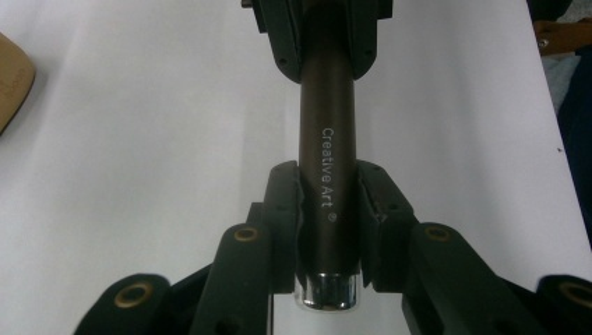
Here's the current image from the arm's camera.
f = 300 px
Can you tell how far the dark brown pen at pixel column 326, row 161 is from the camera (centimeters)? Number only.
8.3
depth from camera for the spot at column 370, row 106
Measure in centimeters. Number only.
16.2
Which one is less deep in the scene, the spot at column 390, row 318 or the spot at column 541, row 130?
spot at column 390, row 318
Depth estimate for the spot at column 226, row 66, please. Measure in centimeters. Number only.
18.0
